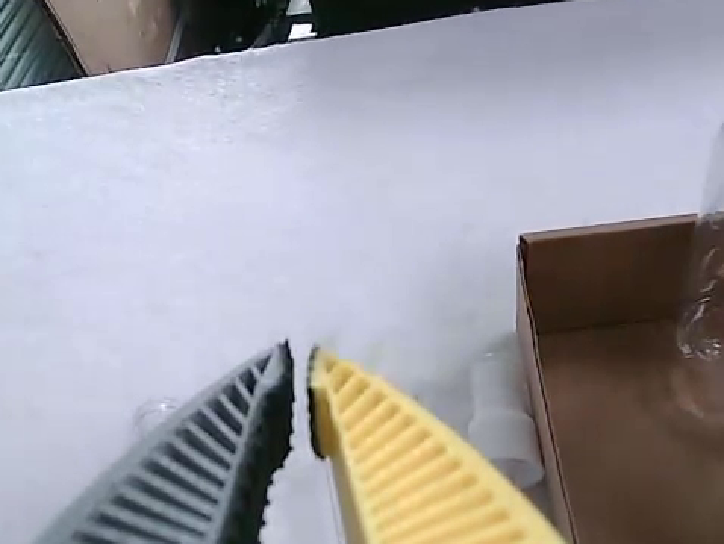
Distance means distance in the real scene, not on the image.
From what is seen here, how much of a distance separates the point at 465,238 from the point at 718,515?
0.491ft

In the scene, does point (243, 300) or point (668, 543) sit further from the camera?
point (243, 300)

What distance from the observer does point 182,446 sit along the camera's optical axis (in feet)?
0.330

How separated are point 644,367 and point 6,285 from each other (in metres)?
0.297

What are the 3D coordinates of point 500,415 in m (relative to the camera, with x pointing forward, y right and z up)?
(0.242, 0.048, -0.049)

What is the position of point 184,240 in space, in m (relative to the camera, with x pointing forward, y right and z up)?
(0.348, -0.091, 0.016)

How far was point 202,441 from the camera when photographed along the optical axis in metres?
0.103

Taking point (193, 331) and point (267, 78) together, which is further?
point (267, 78)

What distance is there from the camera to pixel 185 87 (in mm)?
427

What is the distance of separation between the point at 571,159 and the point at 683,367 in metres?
0.129

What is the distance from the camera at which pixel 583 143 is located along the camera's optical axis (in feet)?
1.184

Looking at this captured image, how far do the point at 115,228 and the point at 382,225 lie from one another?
142 mm

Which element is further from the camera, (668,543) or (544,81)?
(544,81)

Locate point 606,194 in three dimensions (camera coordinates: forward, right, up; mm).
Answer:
(336, 117, 37)

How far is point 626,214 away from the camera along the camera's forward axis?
32.5 centimetres

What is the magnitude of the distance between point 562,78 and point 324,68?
0.141 metres

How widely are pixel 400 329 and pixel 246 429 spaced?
0.635ft

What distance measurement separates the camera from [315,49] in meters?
0.439

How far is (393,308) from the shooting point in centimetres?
30.5

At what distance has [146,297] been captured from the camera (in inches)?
12.83

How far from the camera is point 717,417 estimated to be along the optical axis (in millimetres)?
253
